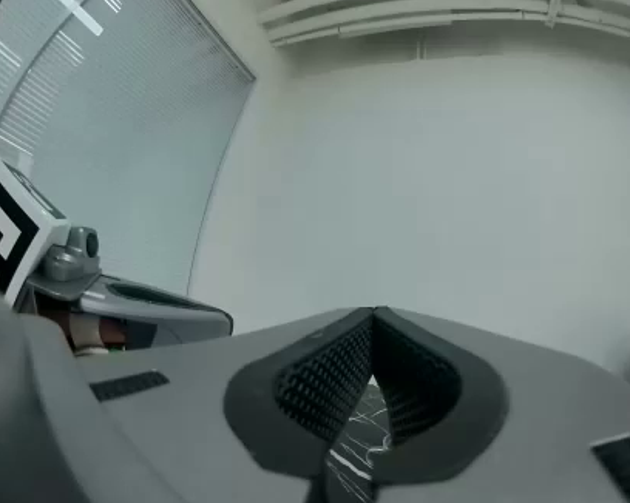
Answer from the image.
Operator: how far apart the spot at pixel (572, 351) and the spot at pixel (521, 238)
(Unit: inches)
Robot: 23 in
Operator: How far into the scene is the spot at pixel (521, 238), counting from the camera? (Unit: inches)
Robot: 32 in
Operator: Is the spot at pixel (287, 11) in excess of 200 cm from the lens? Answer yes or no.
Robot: no
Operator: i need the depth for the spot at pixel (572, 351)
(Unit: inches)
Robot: 25 in
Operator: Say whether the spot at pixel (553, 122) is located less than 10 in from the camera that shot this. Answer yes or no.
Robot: no
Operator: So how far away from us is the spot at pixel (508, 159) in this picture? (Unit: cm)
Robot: 84 cm
